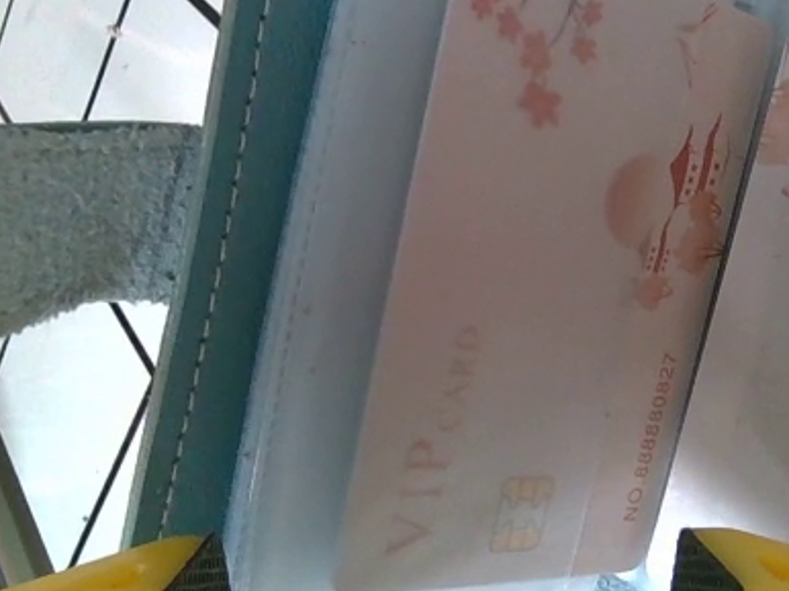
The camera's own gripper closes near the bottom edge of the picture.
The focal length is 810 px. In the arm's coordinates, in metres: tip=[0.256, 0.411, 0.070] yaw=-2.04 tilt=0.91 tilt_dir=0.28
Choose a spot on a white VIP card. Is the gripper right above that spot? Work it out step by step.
White VIP card: pixel (597, 86)
Spot straight below the gripper: (599, 538)
Offset right in the picture ≈ 0.016 m
Offset up in the picture ≈ 0.059 m
Picture right, in the arm's axes = (cos(yaw), sin(yaw)) = (cos(-2.04), sin(-2.04)) = (-0.452, -0.892)
Picture up, in the arm's axes = (-sin(yaw), cos(yaw)) = (0.892, -0.452)
Move = offset right × picture right + offset up × picture up = 0.016 × (-0.452, -0.892) + 0.059 × (0.892, -0.452) = (0.045, -0.041) m
Target = tip + move = (0.256, 0.411) + (0.045, -0.041) = (0.301, 0.370) m
Distance to move = √(0.045² + (-0.041)²) = 0.061 m
Lined up (within 0.02 m)? 0.061 ≥ 0.02, so no
